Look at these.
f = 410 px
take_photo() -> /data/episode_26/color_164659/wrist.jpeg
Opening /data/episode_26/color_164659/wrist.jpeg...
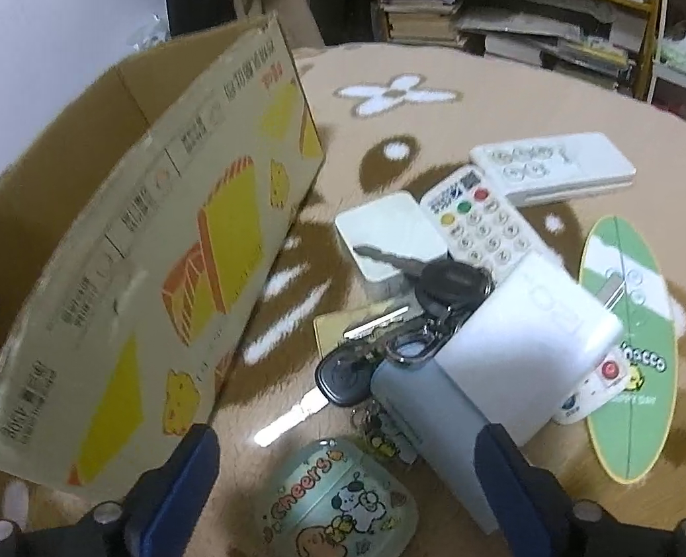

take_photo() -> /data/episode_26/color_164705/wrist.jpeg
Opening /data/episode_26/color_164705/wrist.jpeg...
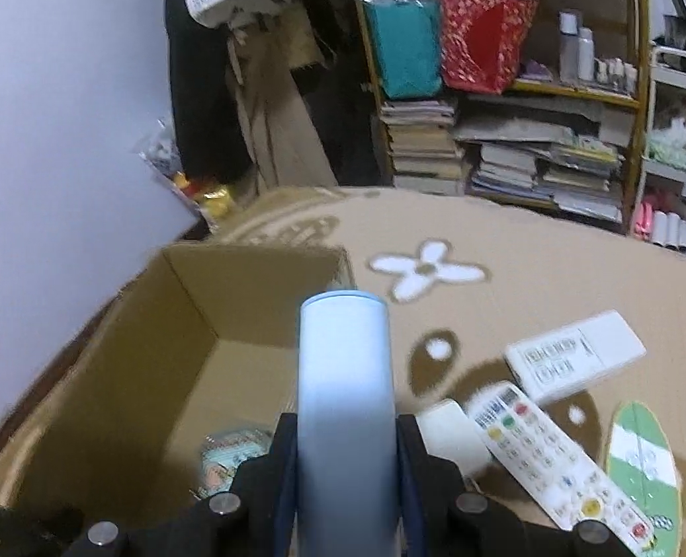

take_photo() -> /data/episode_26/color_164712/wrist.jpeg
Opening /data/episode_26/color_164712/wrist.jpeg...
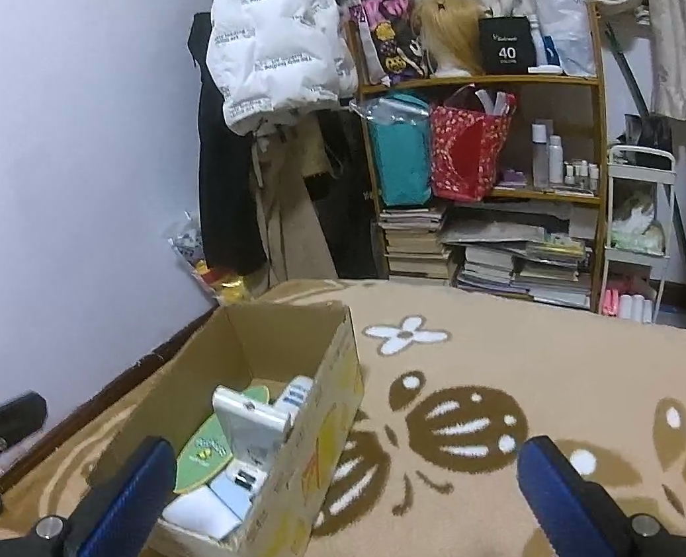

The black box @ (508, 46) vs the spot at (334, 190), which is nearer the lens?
The black box @ (508, 46).

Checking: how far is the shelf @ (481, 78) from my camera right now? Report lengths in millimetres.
933 mm.

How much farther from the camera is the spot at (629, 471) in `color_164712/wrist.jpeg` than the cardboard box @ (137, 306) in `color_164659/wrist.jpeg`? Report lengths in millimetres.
128 mm.

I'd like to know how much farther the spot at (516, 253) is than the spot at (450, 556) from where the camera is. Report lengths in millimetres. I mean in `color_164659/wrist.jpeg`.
58 mm.

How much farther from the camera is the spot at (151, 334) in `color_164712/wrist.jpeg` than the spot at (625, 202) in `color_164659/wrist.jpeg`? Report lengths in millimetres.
1052 mm.

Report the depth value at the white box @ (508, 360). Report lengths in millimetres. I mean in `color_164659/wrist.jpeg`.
142 mm.

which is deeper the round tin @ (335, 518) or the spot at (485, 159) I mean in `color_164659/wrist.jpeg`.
The spot at (485, 159).

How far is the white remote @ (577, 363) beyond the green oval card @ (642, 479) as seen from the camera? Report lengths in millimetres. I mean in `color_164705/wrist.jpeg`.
69 mm.

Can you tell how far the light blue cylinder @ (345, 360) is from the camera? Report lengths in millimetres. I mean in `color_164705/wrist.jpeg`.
103 mm.

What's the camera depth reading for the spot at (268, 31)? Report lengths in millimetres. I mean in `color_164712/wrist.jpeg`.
845 mm.

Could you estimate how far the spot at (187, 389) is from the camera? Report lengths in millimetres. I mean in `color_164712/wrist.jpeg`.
355 mm.

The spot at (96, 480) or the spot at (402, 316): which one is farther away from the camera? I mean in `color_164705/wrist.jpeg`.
The spot at (402, 316).

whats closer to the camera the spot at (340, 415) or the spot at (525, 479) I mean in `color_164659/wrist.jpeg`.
The spot at (525, 479).

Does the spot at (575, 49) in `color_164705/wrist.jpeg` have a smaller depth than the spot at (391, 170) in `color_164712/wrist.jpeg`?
Yep.

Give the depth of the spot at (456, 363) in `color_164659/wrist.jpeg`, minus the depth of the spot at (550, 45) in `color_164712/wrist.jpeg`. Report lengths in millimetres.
-682 mm.

